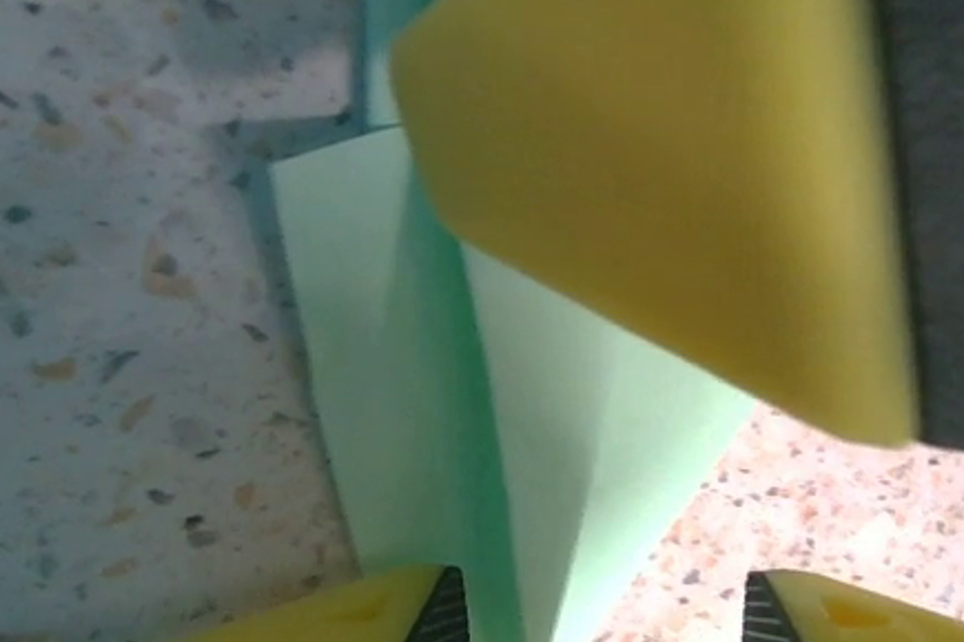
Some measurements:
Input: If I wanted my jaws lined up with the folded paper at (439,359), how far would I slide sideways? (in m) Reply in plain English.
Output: The arm's lateral step to align the jaws with the folded paper at (439,359) is 0.02m to the left.
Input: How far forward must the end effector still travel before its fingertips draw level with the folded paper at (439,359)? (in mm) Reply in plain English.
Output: Moving straight along its axis, the tool tip reaches the level of the folded paper at (439,359) after 13mm.
